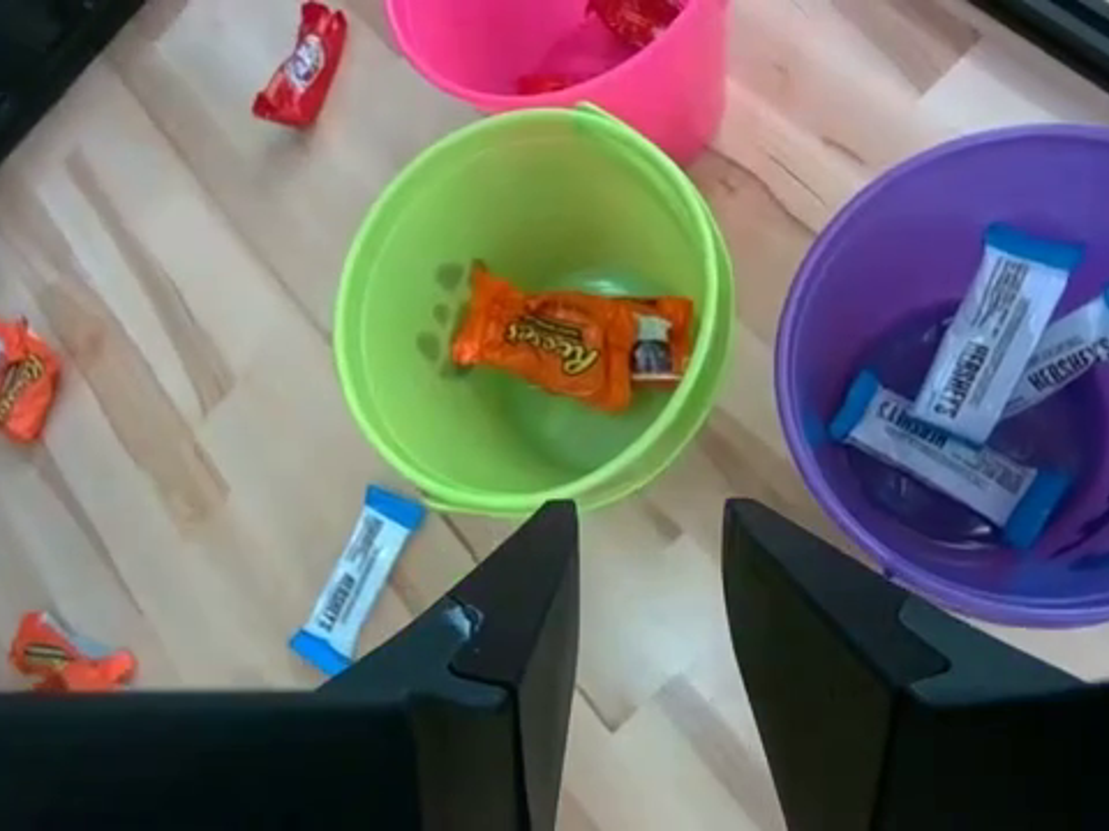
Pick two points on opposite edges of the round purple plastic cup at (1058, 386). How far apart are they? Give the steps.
True span ~ 14.6 cm
Edges: (1058, 125), (1058, 626)
Apparent span = 626 - 125 = 501 px
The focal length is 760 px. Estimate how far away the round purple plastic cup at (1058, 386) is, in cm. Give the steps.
Depth = focal length * true span / apparent span = 760 * 14.6 / 501 = 22.1 cm
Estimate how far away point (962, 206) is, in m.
0.260
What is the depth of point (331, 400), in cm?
41.8
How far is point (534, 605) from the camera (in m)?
0.071
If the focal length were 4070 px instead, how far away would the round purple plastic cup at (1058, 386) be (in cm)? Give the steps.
Depth = focal length * true span / apparent span = 4070 * 14.6 / 501 = 118.6 cm
